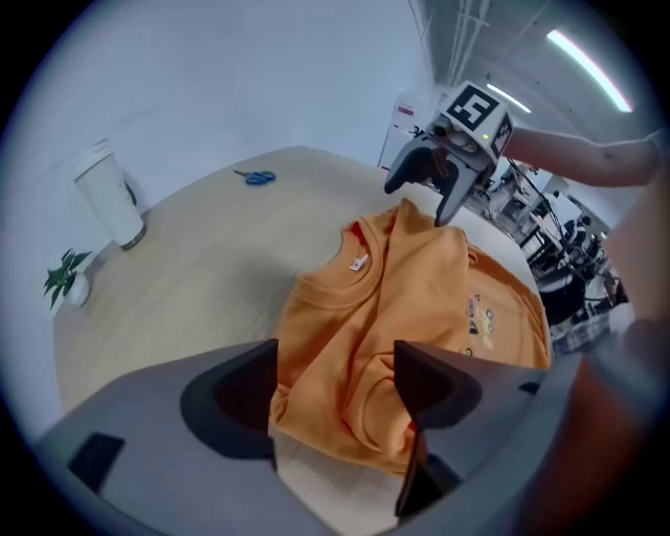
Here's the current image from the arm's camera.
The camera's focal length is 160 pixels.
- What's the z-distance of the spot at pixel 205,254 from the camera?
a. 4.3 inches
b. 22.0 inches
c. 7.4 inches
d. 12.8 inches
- c
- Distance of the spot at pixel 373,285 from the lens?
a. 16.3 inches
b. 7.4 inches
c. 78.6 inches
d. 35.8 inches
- b
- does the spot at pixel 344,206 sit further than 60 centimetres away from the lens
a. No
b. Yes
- a
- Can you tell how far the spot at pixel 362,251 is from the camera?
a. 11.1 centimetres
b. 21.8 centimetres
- b
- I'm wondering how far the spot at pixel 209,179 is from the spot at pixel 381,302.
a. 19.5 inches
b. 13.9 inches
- a
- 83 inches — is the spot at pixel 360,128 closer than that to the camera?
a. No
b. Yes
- b
